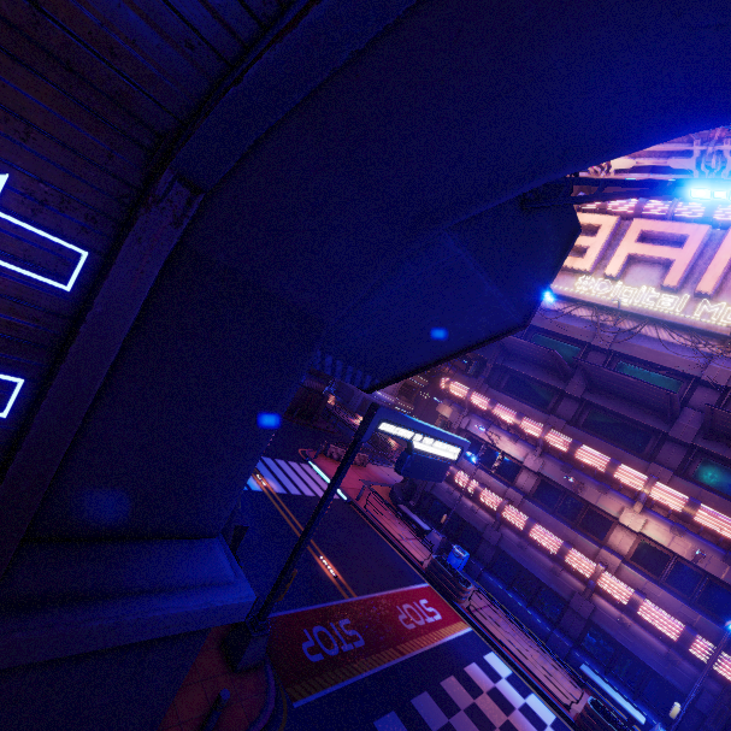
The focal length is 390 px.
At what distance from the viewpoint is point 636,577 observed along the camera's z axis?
17.2 metres

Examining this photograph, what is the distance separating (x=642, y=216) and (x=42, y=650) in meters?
28.3

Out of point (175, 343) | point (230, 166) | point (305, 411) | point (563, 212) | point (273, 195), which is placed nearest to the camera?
point (230, 166)

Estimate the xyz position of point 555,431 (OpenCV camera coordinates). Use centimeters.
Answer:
(1023, 357, 2061)

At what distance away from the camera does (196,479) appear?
18.0 feet

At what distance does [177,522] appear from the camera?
5536mm

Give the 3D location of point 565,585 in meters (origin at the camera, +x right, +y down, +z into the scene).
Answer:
(9.83, 10.83, 18.74)

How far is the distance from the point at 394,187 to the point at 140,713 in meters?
8.44

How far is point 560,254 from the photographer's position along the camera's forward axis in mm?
9177

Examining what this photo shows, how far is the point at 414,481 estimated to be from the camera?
25.4 meters

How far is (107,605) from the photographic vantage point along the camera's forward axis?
4710 mm

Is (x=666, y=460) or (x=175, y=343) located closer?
(x=175, y=343)

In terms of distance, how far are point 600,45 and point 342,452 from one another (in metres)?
28.0

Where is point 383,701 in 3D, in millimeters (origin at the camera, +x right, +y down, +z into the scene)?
(520, 9523, 10773)

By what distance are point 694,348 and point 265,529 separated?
21.6 m

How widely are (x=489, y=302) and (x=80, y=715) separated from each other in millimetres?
9508

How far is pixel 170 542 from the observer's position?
5.56 meters

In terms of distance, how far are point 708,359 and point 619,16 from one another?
20.4m

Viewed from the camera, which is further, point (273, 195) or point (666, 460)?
point (666, 460)

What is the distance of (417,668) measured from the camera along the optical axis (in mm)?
12691

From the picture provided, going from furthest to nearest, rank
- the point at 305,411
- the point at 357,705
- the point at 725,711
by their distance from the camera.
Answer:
the point at 305,411
the point at 725,711
the point at 357,705

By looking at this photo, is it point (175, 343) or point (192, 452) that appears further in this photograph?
point (192, 452)

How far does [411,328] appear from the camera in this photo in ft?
29.3
